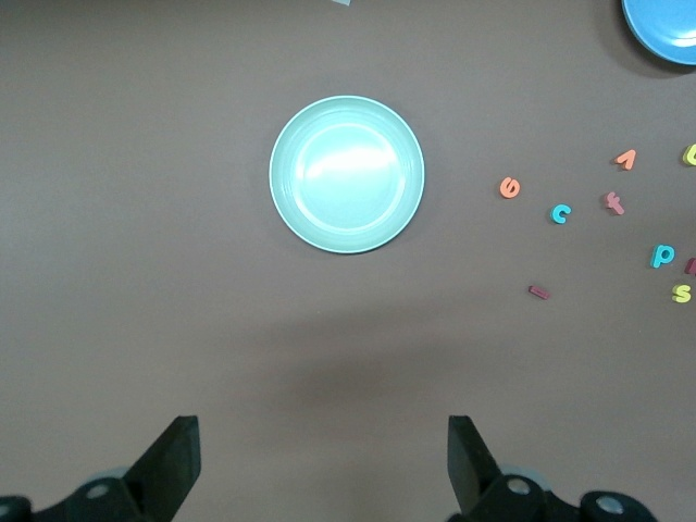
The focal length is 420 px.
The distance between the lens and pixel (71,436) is 23.7 inches.
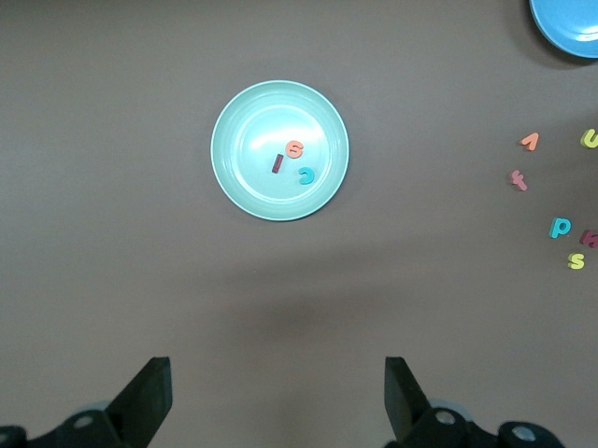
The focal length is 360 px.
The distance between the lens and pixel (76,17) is 20.4 inches.
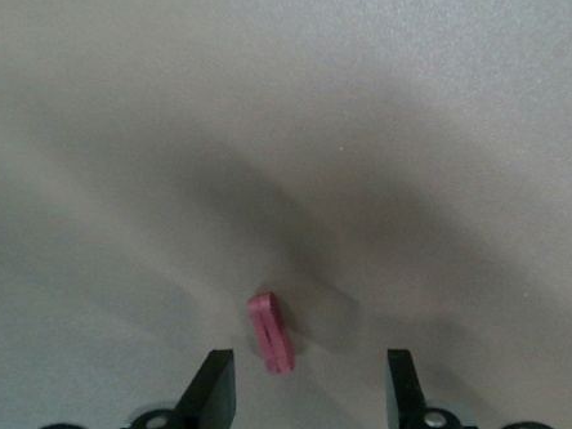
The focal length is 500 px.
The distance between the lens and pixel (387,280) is 6.6 inches.
